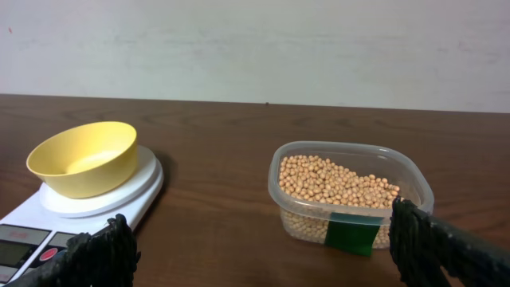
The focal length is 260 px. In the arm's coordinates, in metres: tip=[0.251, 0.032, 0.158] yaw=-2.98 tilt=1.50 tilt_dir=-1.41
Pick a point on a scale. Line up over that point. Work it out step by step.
Scale: at (52, 216)
Spot straight below the gripper: below the picture
Error right in the picture ≈ -0.233 m
Error up in the picture ≈ 0.149 m
Picture right, in the arm's axes = (cos(yaw), sin(yaw)) = (cos(-2.98), sin(-2.98)) = (-0.987, -0.161)
Picture up, in the arm's axes = (-sin(yaw), cos(yaw)) = (0.161, -0.987)
Move = error right × picture right + error up × picture up = -0.233 × (-0.987, -0.161) + 0.149 × (0.161, -0.987) = (0.254, -0.110) m
New position = tip + move = (0.251, 0.032) + (0.254, -0.110) = (0.505, -0.078) m
Length of the move = √(0.254² + (-0.110)²) = 0.277 m
Lined up before moving (within 0.02 m)? 0.277 ≥ 0.02, so no
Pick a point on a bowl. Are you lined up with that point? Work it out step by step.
Bowl: at (82, 160)
Spot straight below the gripper: below the picture
Error right in the picture ≈ -0.234 m
Error up in the picture ≈ 0.226 m
Picture right, in the arm's axes = (cos(yaw), sin(yaw)) = (cos(-2.98), sin(-2.98)) = (-0.987, -0.161)
Picture up, in the arm's axes = (-sin(yaw), cos(yaw)) = (0.161, -0.987)
Move = error right × picture right + error up × picture up = -0.234 × (-0.987, -0.161) + 0.226 × (0.161, -0.987) = (0.267, -0.185) m
New position = tip + move = (0.251, 0.032) + (0.267, -0.185) = (0.518, -0.153) m
Length of the move = √(0.267² + (-0.185)²) = 0.325 m
Lined up (within 0.02 m)? 0.325 ≥ 0.02, so no
